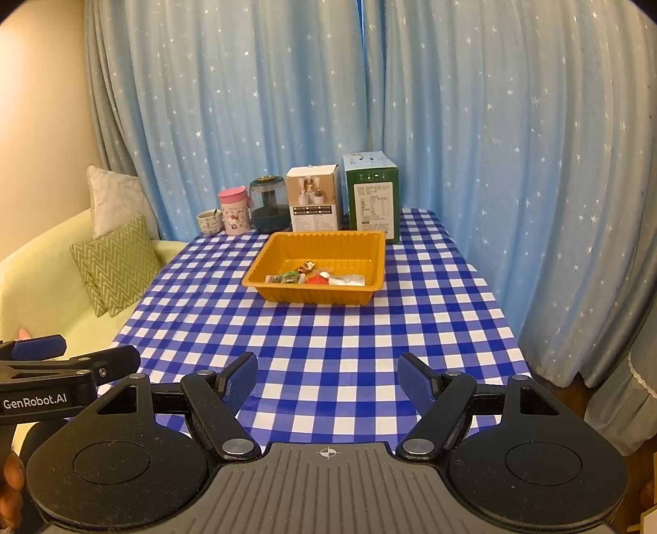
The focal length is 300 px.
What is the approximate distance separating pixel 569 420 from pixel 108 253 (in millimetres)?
1562

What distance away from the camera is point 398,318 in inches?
21.80

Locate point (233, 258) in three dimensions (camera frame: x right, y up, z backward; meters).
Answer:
(-0.259, 0.069, -0.809)

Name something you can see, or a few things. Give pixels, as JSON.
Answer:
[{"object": "snacks", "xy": [312, 277]}]

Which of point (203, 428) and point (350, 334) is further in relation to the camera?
point (350, 334)

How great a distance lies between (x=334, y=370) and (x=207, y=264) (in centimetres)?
50.5

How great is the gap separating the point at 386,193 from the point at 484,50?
0.60 m

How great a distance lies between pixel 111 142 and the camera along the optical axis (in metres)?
1.31

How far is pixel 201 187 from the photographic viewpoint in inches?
50.51

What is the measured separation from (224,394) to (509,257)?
116.5 cm

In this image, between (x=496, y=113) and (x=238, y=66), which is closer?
(x=496, y=113)

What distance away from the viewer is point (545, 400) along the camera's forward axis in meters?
0.07

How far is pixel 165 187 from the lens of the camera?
1371mm

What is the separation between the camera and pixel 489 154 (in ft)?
2.75

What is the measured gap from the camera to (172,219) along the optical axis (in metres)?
1.47

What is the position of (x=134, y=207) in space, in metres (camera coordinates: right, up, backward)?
(-1.010, 0.400, -1.338)

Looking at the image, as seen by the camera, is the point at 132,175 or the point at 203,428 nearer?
the point at 203,428

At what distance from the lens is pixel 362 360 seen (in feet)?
1.57
